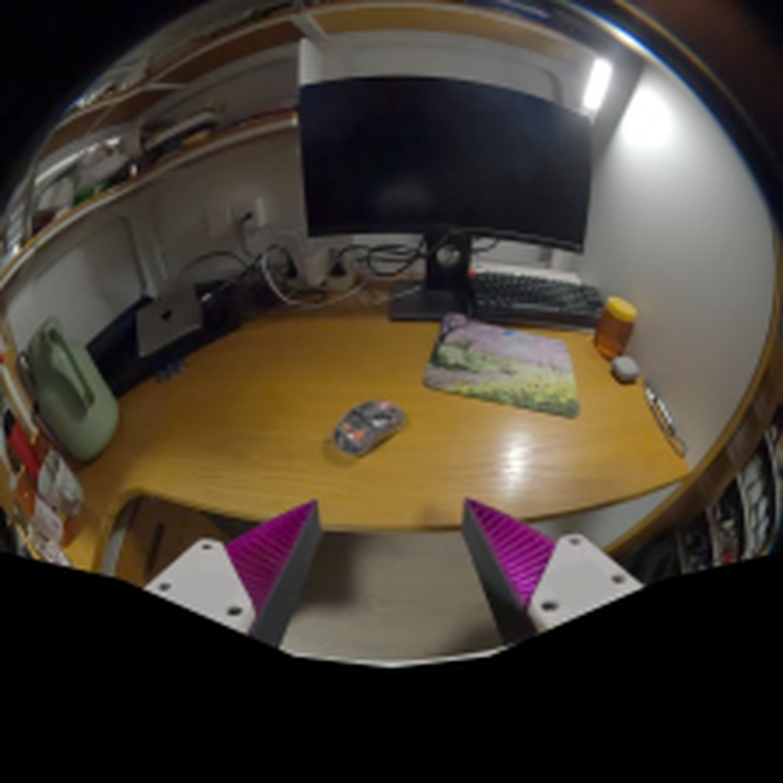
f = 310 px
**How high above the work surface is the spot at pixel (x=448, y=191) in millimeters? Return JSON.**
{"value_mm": 266}

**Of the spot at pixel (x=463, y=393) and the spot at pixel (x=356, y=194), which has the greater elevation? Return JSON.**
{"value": "spot at pixel (x=356, y=194)"}

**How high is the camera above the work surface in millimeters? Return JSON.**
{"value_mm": 333}

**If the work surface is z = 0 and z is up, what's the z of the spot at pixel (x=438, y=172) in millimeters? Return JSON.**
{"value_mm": 301}

